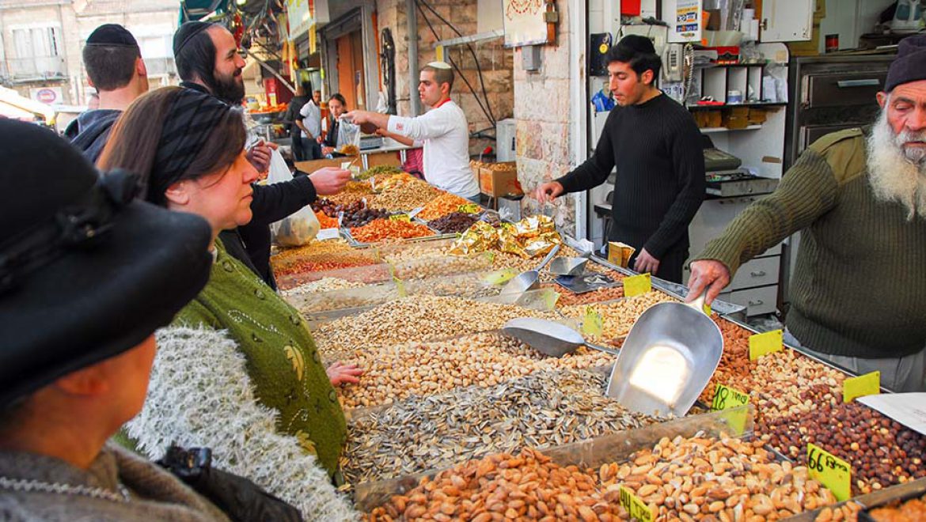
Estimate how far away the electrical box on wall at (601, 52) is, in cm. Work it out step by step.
Endpoints: (600, 32), (598, 76)
Real size ≈ 32.2 cm
Size in the image = √((600 − 598)² + (76 − 32)²) = 44 px
Focal length ≈ 690 px
Distance = focal length × real size ÷ size in the image = 690 × 32.2 ÷ 44 = 505.0 cm
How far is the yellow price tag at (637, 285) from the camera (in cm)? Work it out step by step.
Endpoints: (623, 285), (651, 285)
Real size ≈ 12.4 cm
Size in the image = 651 − 623 = 28 px
Distance = focal length × real size ÷ size in the image = 690 × 12.4 ÷ 28 = 305.6 cm
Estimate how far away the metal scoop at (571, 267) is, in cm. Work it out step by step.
Endpoints: (549, 266), (585, 266)
Real size ≈ 17.3 cm
Size in the image = 585 − 549 = 36 px
Distance = focal length × real size ÷ size in the image = 690 × 17.3 ÷ 36 = 331.6 cm
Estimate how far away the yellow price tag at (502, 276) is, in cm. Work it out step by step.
Endpoints: (483, 281), (516, 273)
Real size ≈ 16.8 cm
Size in the image = √((516 − 483)² + (281 − 273)²) = 34 px
Distance = focal length × real size ÷ size in the image = 690 × 16.8 ÷ 34 = 340.9 cm
